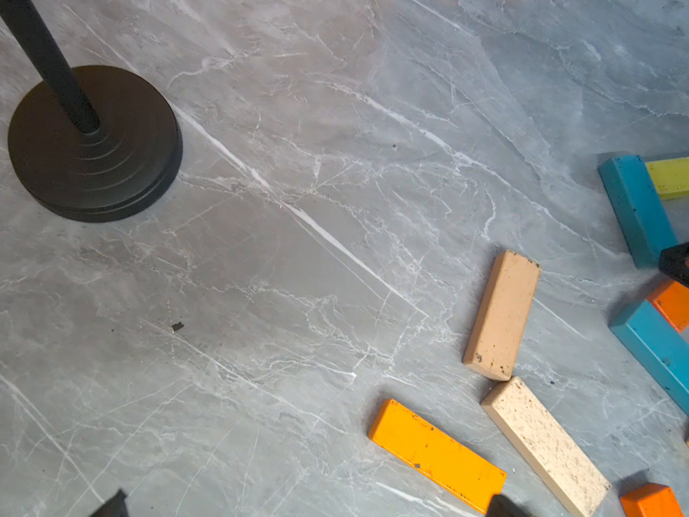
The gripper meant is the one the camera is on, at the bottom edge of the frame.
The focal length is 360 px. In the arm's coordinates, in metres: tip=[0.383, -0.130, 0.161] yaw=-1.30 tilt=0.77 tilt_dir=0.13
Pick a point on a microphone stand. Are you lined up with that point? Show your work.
Microphone stand: at (95, 143)
Going straight down, the gripper lands at: (281, 464)
Gap right in the picture: about -0.132 m
Gap up in the picture: about 0.194 m
Picture right, in the arm's axes = (cos(yaw), sin(yaw)) = (cos(-1.30), sin(-1.30)) = (0.267, -0.964)
Picture up, in the arm's axes = (-sin(yaw), cos(yaw)) = (0.964, 0.267)
Move = gap right * picture right + gap up * picture up = -0.132 * (0.267, -0.964) + 0.194 * (0.964, 0.267) = (0.152, 0.179) m
New position = tip + move = (0.383, -0.130) + (0.152, 0.179) = (0.535, 0.049) m
Distance to move = sqrt(0.152^2 + 0.179^2) = 0.235 m
Lined up (within 0.02 m)? 0.235 >= 0.02, so no
